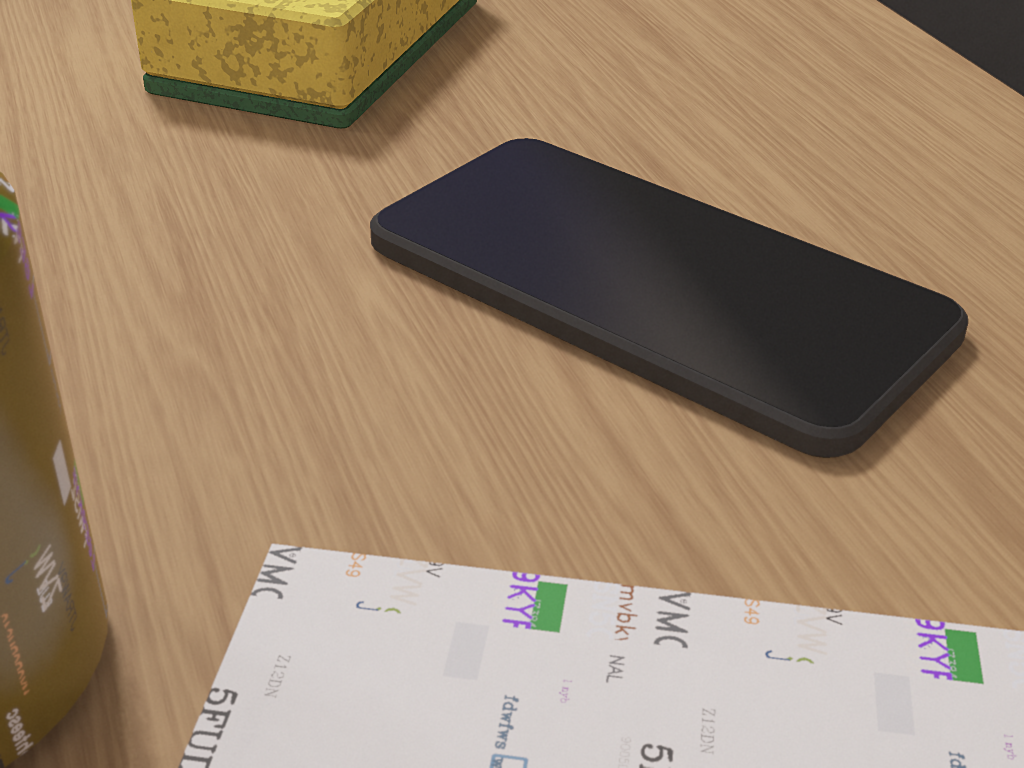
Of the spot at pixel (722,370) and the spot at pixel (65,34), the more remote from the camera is the spot at pixel (65,34).
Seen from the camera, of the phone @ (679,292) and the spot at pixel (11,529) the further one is the phone @ (679,292).
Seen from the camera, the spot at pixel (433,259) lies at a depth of 35.1 cm.
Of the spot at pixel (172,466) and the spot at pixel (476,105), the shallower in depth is the spot at pixel (172,466).
